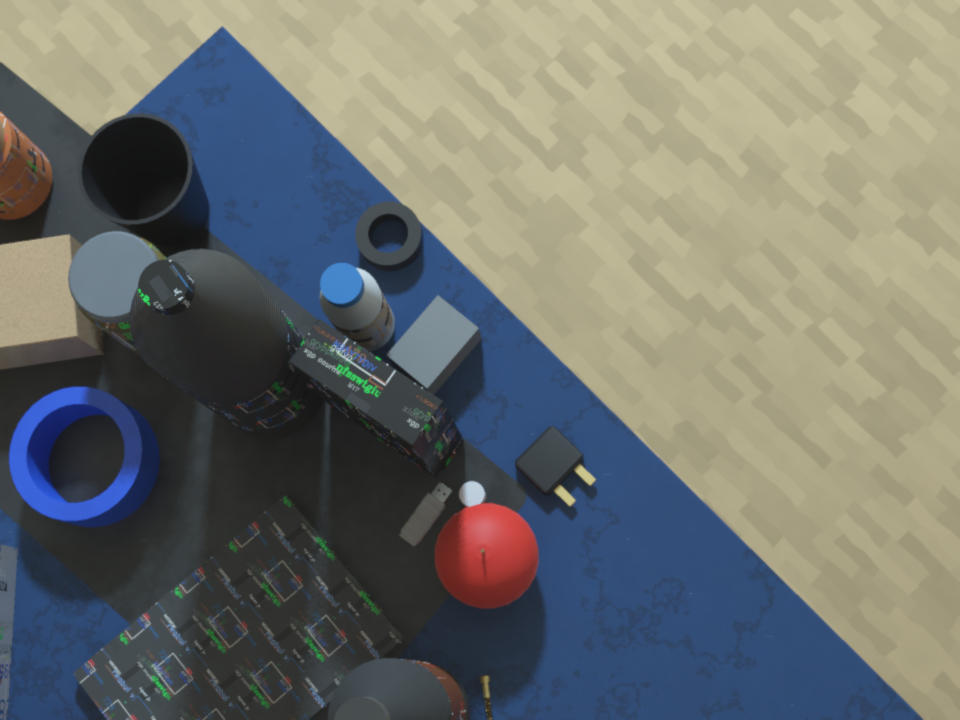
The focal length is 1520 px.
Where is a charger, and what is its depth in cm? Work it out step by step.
Position in the image: (552, 463)
Edges: (537, 488), (577, 449)
Size in the image = √((577 − 537)² + (488 − 449)²) = 56 px
Actual size ≈ 4.3 cm
Distance = focal length × actual size ÷ size in the image = 1520 × 4.3 ÷ 56 = 116.7 cm
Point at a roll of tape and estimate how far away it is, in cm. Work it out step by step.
Position in the image: (43, 436)
Edges: (18, 424), (150, 491)
Size in the image = √((150 − 18)² + (491 − 424)²) = 148 px
Actual size ≈ 11.1 cm
Distance = focal length × actual size ÷ size in the image = 1520 × 11.1 ÷ 148 = 114.0 cm
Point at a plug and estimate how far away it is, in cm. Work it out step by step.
Position in the image: (425, 515)
Edges: (407, 540), (445, 487)
Size in the image = √((445 − 407)² + (540 − 487)²) = 65 px
Actual size ≈ 4.9 cm
Distance = focal length × actual size ÷ size in the image = 1520 × 4.9 ÷ 65 = 114.6 cm
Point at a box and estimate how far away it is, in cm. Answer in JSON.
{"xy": [378, 398], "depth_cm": 101.9}
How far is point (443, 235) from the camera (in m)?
2.025
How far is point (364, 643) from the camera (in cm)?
113.8
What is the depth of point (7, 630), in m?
1.164
